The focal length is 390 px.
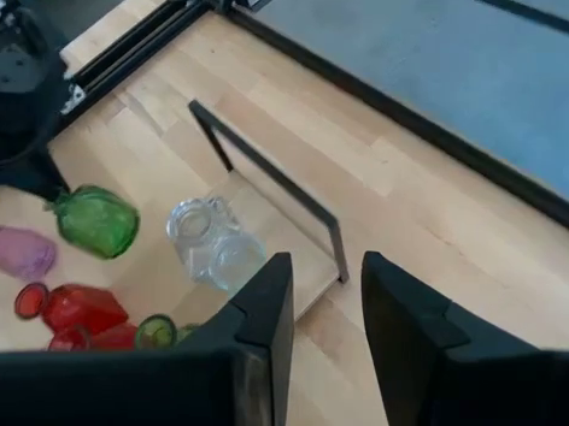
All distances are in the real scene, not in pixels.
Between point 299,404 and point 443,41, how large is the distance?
1670 mm

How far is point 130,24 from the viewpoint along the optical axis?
75.5 centimetres

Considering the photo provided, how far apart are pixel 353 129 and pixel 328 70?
4.51 inches

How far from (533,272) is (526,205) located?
82 millimetres

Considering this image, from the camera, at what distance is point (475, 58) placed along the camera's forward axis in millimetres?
1566

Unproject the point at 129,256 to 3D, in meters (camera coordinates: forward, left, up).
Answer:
(0.541, 0.215, -0.061)

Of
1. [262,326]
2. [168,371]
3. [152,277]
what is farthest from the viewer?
[152,277]

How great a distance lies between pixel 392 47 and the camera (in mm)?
1678

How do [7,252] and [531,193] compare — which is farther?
[7,252]

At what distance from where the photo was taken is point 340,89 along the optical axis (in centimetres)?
58.7

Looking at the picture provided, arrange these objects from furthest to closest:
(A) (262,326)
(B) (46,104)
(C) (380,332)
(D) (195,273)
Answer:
(D) (195,273) → (B) (46,104) → (C) (380,332) → (A) (262,326)

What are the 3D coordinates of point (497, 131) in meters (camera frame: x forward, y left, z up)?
(1.407, -0.774, 0.296)

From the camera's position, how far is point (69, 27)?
2.217m

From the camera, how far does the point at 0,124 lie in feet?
0.922

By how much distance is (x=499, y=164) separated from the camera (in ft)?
1.533

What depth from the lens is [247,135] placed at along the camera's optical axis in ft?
1.930

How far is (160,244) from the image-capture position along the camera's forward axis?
49.0 cm

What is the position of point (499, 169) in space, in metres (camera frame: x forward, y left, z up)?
(0.466, -0.259, 0.053)

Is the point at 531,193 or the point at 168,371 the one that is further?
the point at 531,193

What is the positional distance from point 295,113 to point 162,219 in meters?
0.251

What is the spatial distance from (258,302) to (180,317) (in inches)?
15.60

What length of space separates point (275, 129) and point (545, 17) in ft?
5.340

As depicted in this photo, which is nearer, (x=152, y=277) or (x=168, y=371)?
(x=168, y=371)
